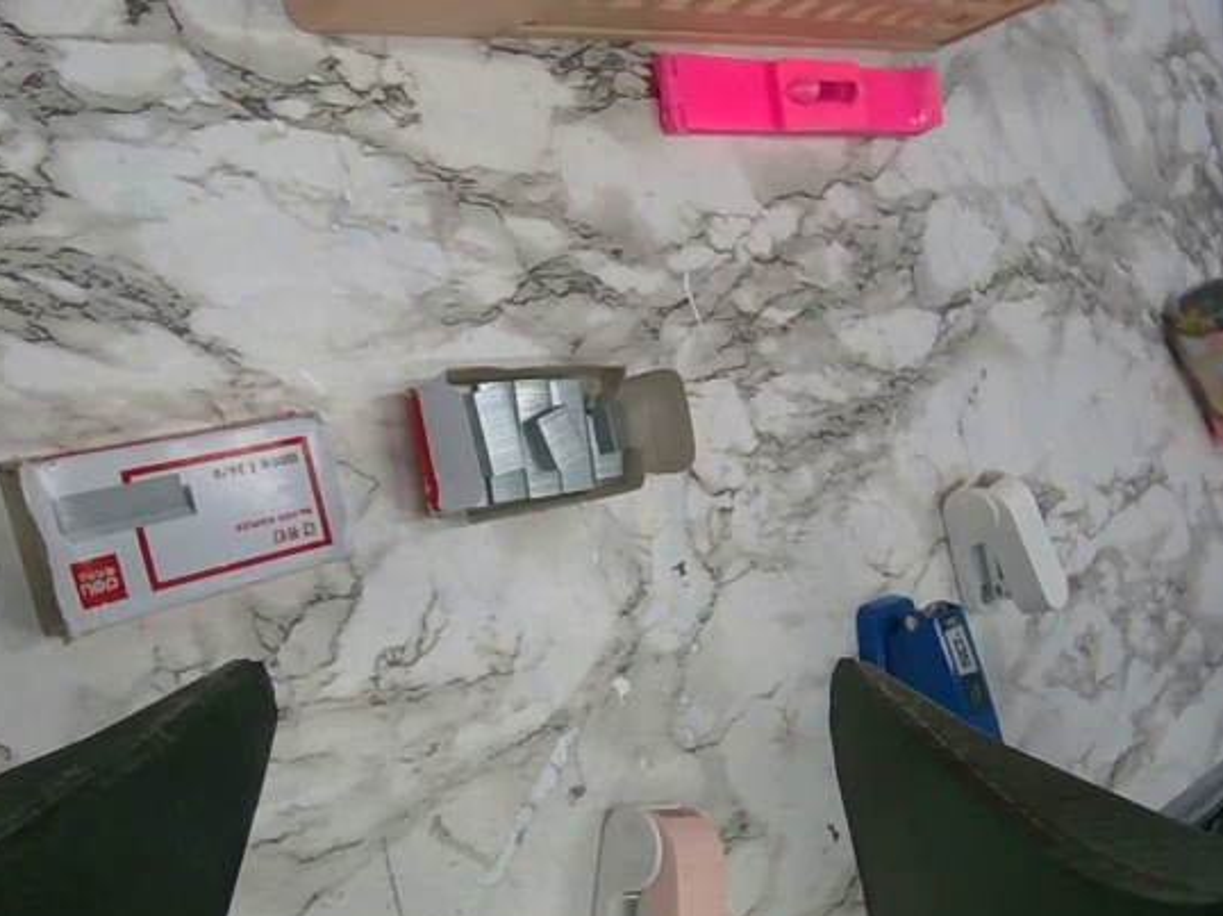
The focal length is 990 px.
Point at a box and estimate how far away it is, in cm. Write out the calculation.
Position in the image: (162, 521)
Edge pixels: (22, 553), (332, 465)
Span in the image = sqrt((332 - 22)^2 + (553 - 465)^2) = 322 px
Actual span: about 6.9 cm
Distance from the camera = focal length * actual span / span in the image = 990 * 6.9 / 322 = 21.2 cm
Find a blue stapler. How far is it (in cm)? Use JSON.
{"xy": [917, 642], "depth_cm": 39.2}
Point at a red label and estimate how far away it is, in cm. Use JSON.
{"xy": [94, 573], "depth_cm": 20.6}
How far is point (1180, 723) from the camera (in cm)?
63.2
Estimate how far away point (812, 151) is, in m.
0.387
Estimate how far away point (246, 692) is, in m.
0.137
